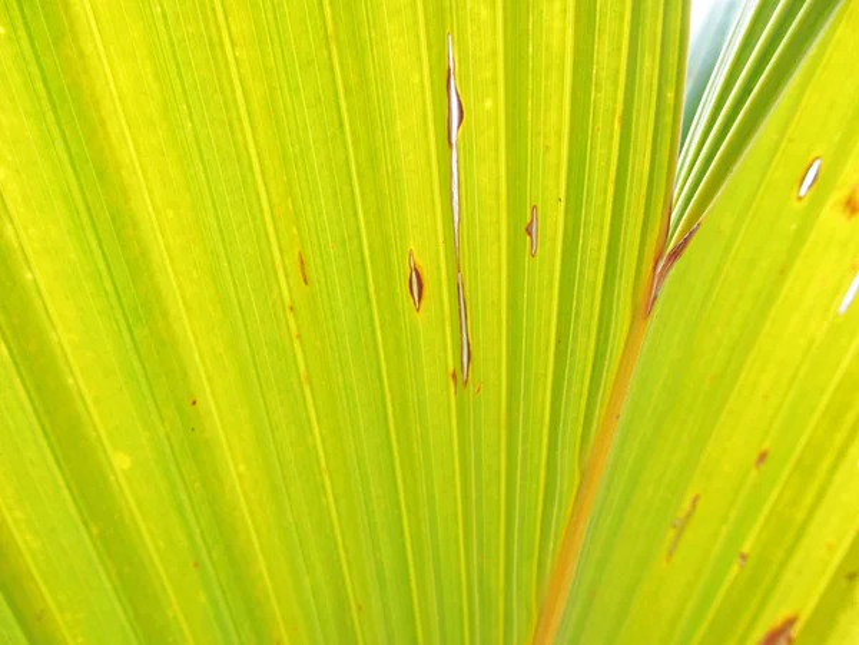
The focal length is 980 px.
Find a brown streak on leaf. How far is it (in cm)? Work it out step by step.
Pixel: (670, 264)
Opposite edges: (647, 314), (697, 222)
Size in pixels = √((697 - 647)² + (314 - 222)²) = 105 px
True size ≈ 2.4 cm
Distance = focal length · true size / size in pixels = 980 · 2.4 / 105 = 22.4 cm
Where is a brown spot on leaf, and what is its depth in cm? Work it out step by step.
Pixel: (682, 526)
Opposite edges: (666, 561), (696, 493)
Size in pixels = √((696 - 666)² + (561 - 493)²) = 74 px
True size ≈ 1.7 cm
Distance = focal length · true size / size in pixels = 980 · 1.7 / 74 = 22.5 cm
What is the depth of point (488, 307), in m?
0.221
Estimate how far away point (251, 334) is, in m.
0.198
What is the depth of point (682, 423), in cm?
22.3
